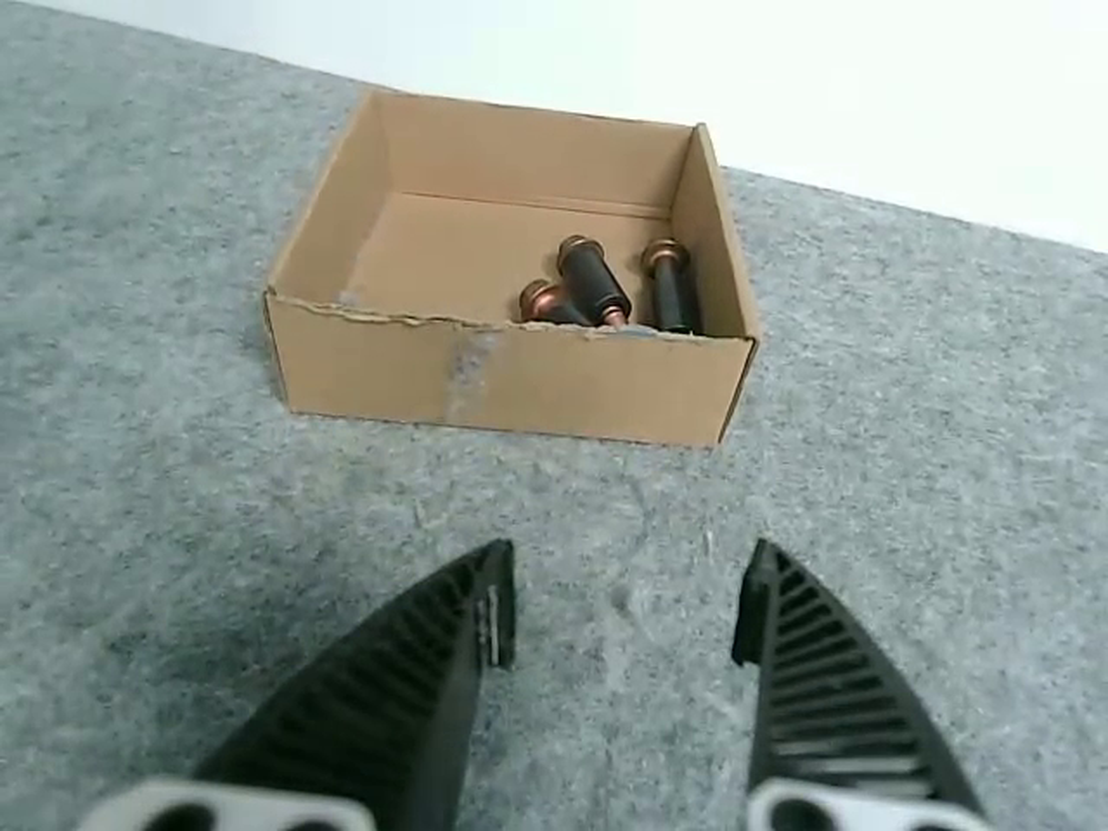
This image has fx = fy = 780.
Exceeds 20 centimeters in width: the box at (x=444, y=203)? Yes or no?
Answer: No
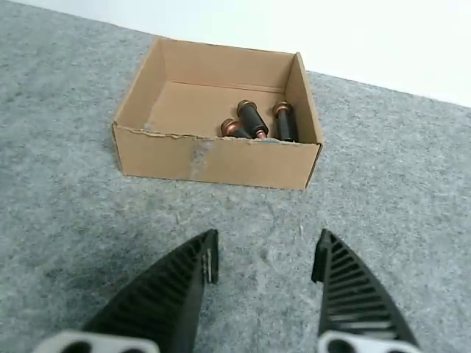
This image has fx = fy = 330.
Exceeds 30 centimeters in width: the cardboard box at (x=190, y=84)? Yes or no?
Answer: No
